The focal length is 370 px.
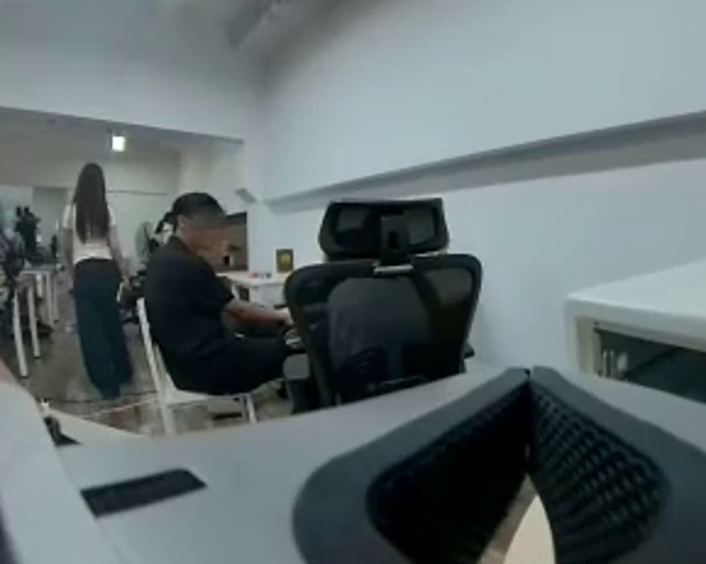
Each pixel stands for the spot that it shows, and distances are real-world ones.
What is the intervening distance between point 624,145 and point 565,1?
76.2 cm

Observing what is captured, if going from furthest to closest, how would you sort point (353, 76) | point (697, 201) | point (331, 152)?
point (331, 152) → point (353, 76) → point (697, 201)

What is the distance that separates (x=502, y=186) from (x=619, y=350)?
5.463ft

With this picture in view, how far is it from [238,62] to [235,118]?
0.621 m

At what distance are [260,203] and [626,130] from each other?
3.890 meters

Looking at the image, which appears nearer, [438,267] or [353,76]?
[438,267]

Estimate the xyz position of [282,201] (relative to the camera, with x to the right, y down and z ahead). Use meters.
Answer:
(-0.730, -0.777, 3.895)

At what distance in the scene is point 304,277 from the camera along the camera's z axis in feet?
3.219

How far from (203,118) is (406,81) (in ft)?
8.634

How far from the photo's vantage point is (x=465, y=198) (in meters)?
1.962

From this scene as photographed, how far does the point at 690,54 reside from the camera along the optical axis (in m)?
0.769

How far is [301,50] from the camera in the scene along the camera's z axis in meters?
3.338

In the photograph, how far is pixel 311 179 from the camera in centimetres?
326.1

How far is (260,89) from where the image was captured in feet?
13.365

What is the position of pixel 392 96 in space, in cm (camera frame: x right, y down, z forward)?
(18.4, -118.7, 224.9)

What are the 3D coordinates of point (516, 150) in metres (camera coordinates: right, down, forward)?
(0.751, -0.625, 1.568)

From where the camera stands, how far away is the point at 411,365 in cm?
110.7

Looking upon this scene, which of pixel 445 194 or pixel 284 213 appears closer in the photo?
pixel 445 194

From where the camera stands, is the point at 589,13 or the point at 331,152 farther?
the point at 331,152

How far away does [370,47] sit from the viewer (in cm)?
240.2

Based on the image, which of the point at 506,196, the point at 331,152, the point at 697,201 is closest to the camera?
the point at 697,201

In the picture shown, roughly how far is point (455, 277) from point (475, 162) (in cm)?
110.0

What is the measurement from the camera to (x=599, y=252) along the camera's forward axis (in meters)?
1.351
